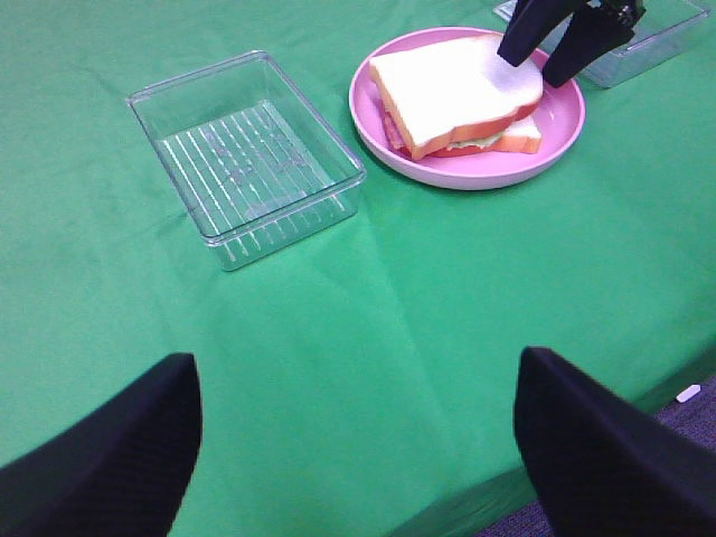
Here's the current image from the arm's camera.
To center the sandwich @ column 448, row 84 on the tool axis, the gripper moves 9 centimeters right and 3 centimeters up.
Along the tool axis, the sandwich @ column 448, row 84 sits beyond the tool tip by 40 centimeters.
